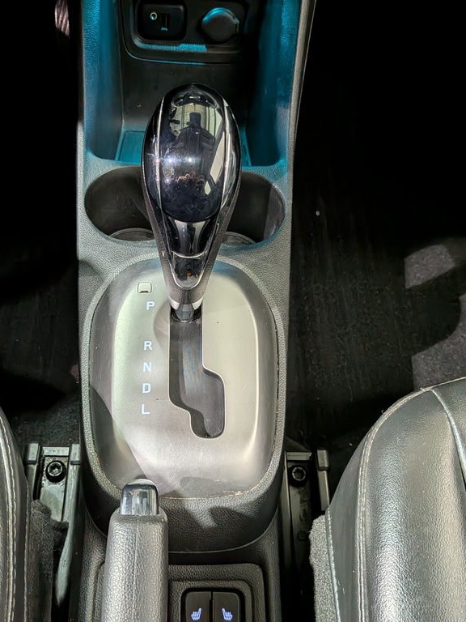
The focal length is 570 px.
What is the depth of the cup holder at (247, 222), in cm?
46.0
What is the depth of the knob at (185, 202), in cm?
32.8
